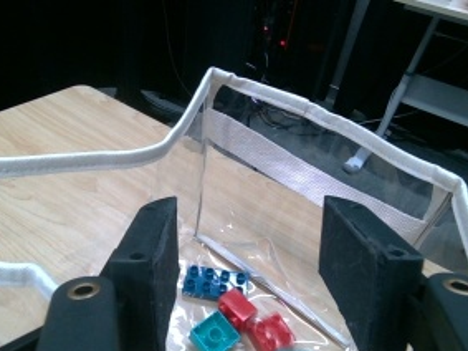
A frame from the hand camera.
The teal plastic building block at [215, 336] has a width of 1.3 inches.
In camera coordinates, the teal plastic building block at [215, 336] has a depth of 12.4 inches.
